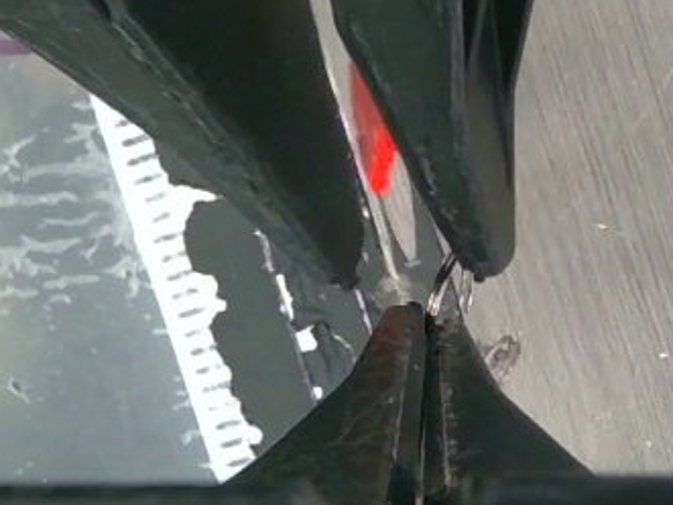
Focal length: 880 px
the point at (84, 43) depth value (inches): 4.3
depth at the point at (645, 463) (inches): 18.6
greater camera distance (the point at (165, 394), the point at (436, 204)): point at (165, 394)
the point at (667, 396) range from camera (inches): 18.3
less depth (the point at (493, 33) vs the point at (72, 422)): point at (493, 33)
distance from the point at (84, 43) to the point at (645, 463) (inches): 17.3
